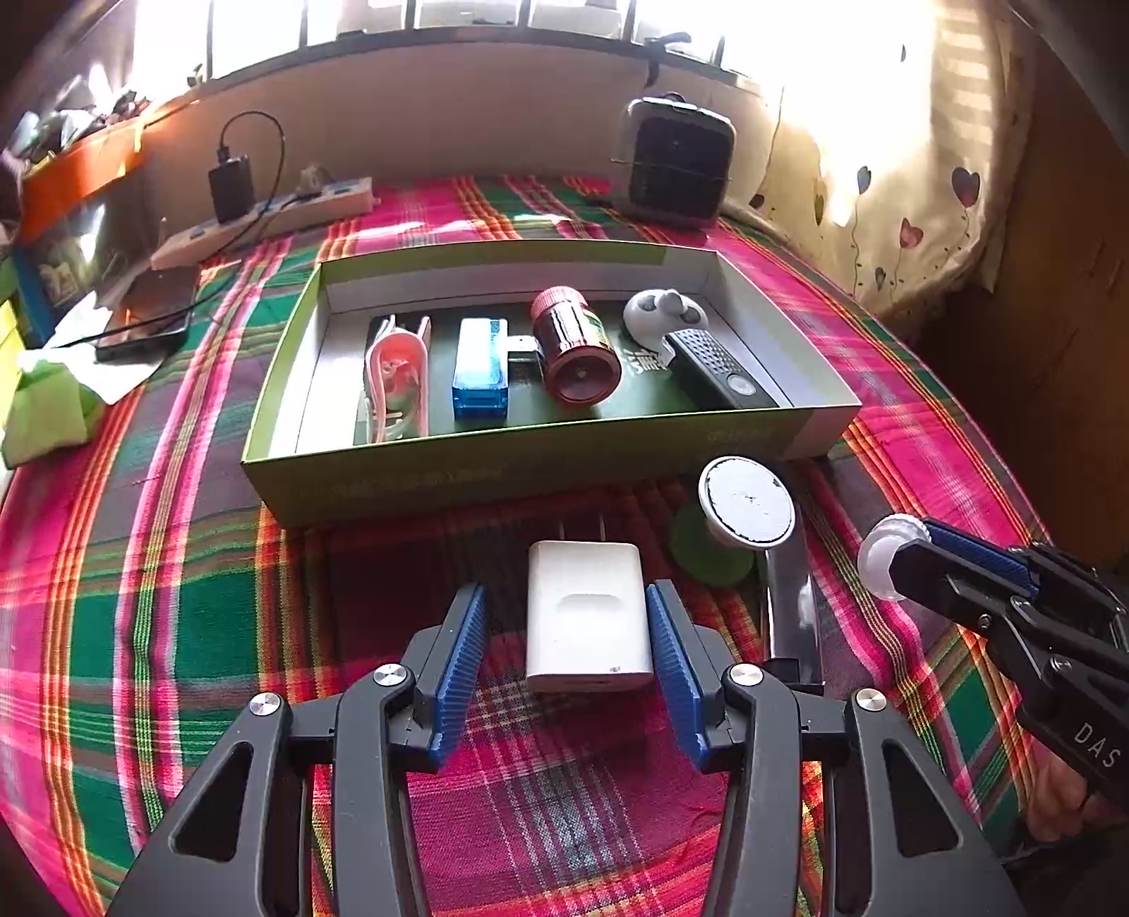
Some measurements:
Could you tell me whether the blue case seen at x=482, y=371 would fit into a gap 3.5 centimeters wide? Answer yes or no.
Yes.

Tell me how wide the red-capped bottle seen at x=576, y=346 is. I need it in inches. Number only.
1.1

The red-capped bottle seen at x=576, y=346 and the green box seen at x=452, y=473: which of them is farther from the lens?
red-capped bottle

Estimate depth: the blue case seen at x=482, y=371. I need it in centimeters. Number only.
16.6

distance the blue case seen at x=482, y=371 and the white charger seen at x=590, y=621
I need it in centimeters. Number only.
10.6

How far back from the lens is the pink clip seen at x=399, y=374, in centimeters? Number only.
14.3

